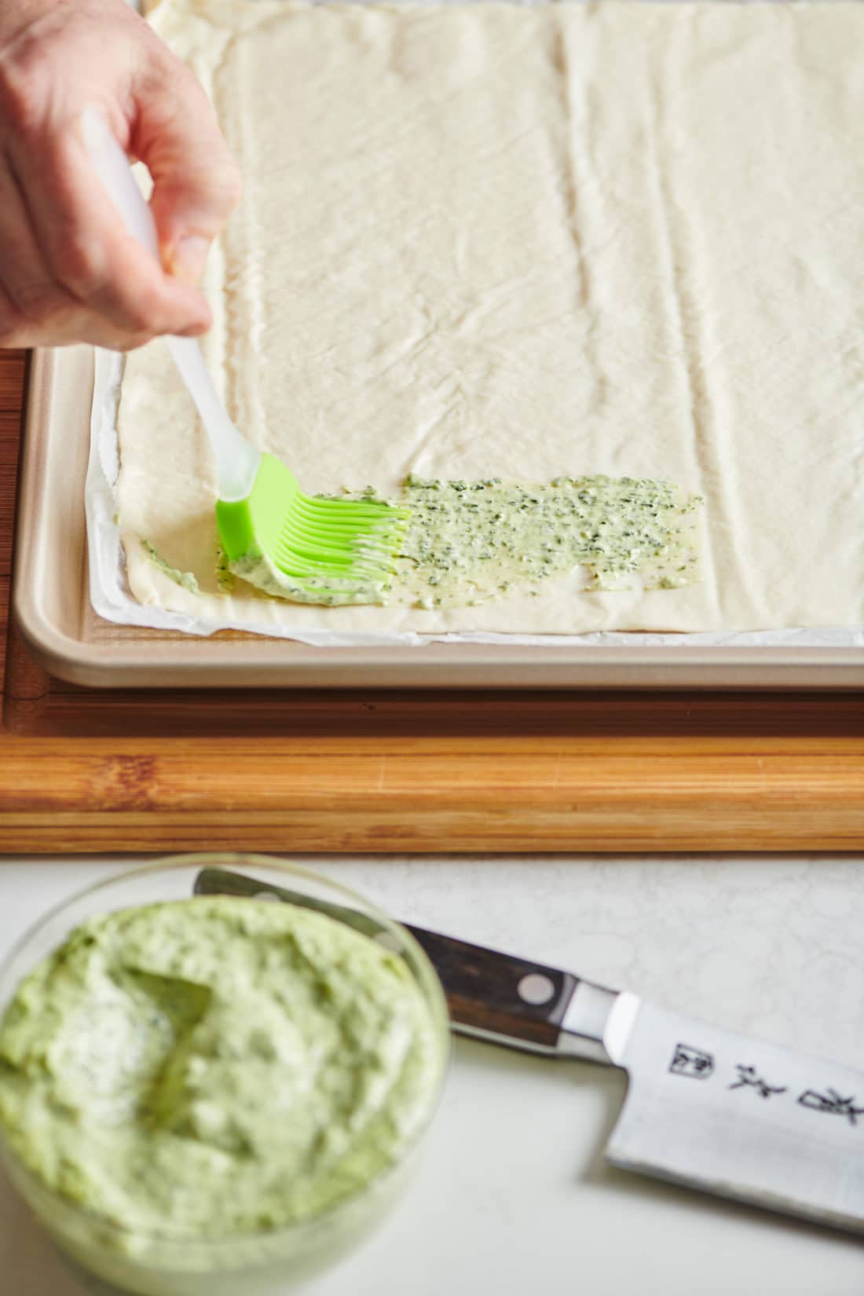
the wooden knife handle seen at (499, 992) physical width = 0.9 inches
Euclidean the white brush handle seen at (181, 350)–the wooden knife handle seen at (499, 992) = 8.1 inches
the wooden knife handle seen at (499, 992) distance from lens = 20.9 inches
